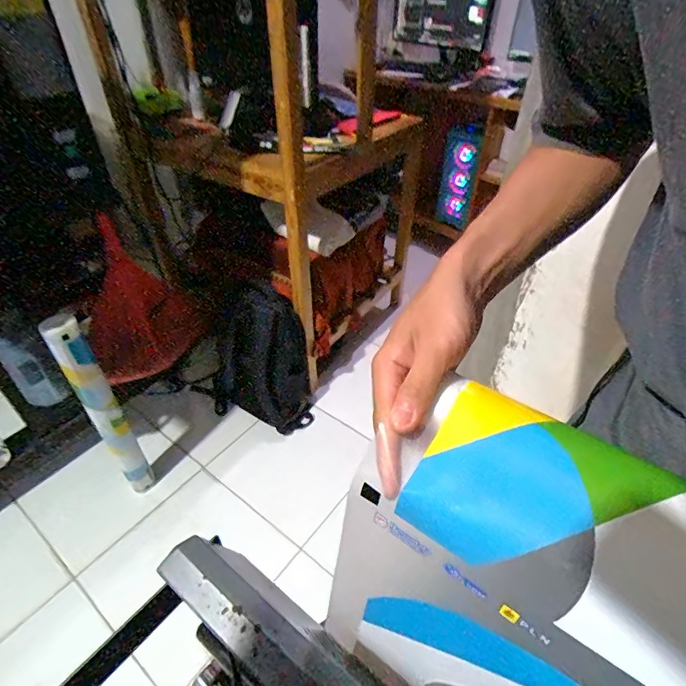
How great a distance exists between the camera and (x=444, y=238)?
6.541ft

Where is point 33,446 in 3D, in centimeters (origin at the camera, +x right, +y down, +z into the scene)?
(-83.1, 27.8, 114.6)

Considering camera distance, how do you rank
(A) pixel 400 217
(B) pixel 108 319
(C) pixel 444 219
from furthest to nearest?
(C) pixel 444 219 > (A) pixel 400 217 > (B) pixel 108 319

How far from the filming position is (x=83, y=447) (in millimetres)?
1249

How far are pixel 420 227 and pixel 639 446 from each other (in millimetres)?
1657

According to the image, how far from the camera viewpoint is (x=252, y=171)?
1.09 meters

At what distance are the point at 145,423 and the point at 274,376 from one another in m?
0.42

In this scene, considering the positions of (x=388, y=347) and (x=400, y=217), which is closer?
(x=388, y=347)

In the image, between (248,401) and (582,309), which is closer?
(582,309)

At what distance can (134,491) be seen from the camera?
1.20m

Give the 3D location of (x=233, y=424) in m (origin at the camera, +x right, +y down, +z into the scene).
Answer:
(-0.352, 0.260, 1.367)

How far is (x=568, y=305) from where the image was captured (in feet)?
2.00

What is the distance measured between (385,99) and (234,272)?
4.530 feet

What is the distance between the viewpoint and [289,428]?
1357 millimetres

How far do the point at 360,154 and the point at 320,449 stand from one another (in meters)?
0.92

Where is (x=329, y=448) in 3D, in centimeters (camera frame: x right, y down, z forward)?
(-4.3, 34.1, 138.3)

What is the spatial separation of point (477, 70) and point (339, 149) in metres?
1.19

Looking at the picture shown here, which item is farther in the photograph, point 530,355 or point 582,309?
point 530,355

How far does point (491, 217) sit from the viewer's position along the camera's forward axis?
1.175ft

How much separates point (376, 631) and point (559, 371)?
49.7 centimetres

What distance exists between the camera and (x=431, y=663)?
0.35 metres

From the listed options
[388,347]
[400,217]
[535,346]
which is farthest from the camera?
[400,217]

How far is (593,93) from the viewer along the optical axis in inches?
13.30
